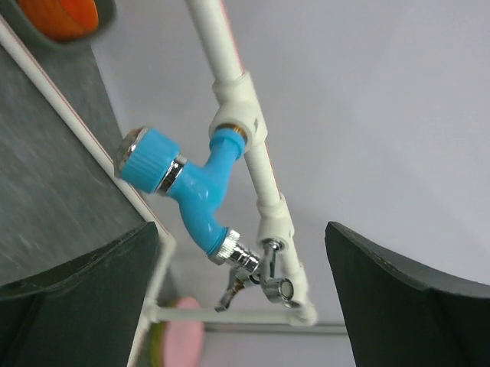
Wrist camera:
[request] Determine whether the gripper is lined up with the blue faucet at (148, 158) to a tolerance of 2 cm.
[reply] No.
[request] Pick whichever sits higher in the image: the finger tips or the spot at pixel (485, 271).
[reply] The finger tips.
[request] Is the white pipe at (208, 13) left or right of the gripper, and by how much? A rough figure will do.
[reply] 2 cm left.
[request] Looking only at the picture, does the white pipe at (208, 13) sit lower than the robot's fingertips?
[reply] No.
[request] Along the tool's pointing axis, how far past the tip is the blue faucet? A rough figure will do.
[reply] 4 cm.
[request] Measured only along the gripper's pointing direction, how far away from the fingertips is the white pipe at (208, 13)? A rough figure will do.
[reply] 14 cm.
